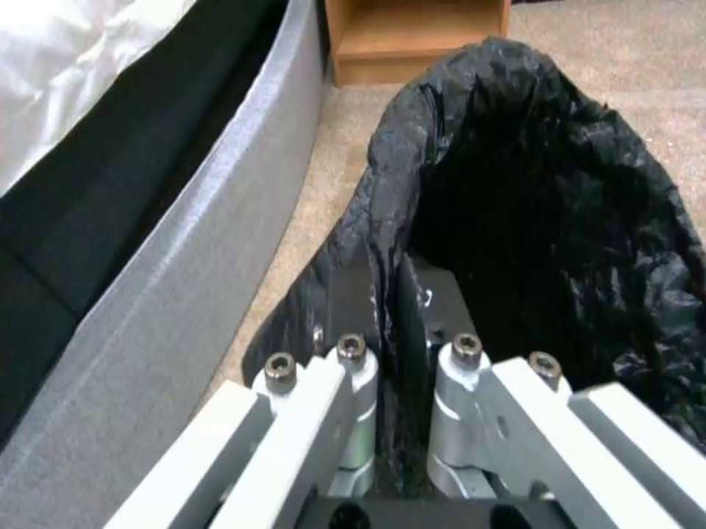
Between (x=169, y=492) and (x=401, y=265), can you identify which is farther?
(x=401, y=265)

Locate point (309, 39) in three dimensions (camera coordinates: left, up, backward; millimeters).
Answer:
(91, 362, -768)

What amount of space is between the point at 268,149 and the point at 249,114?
0.160 ft

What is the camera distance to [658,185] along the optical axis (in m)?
0.184

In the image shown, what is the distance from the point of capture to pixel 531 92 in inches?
6.89

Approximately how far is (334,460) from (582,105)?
193 mm

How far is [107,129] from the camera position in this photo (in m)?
0.373

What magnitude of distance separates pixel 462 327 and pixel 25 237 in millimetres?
396

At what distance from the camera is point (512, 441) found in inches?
2.96

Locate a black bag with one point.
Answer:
(560, 214)

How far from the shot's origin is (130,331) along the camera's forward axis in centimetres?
40.0

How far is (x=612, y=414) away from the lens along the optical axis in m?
0.073

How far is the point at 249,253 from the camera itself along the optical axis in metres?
0.580

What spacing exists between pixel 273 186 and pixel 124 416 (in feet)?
1.103

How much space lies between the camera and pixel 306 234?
0.676 metres

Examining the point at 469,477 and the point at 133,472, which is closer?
the point at 469,477

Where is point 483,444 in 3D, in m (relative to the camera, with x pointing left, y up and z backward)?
(-0.032, -0.033, -0.087)

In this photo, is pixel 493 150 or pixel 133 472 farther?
pixel 133 472
